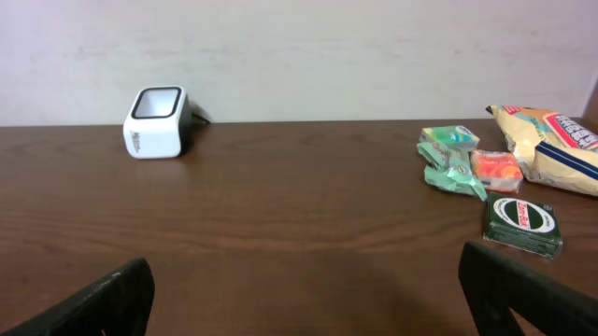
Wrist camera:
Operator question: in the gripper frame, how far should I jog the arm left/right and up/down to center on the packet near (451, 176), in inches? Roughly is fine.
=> right: 8 in; down: 4 in
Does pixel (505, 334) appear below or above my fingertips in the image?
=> below
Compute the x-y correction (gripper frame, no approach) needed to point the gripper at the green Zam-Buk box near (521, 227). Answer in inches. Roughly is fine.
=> right: 9 in; down: 4 in
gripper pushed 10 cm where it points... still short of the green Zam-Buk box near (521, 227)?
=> yes
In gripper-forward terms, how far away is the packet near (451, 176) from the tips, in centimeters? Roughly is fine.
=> 27 cm
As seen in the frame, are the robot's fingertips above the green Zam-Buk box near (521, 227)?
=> no
